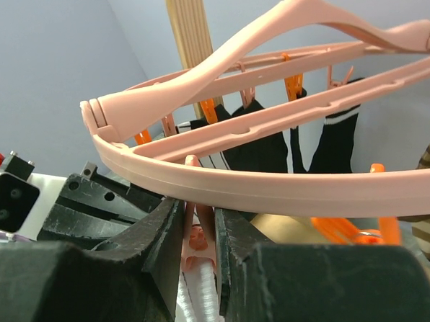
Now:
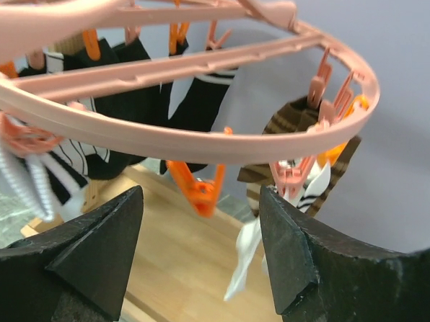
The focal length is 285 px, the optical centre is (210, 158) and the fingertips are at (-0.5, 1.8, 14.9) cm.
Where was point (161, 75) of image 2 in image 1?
[276, 122]
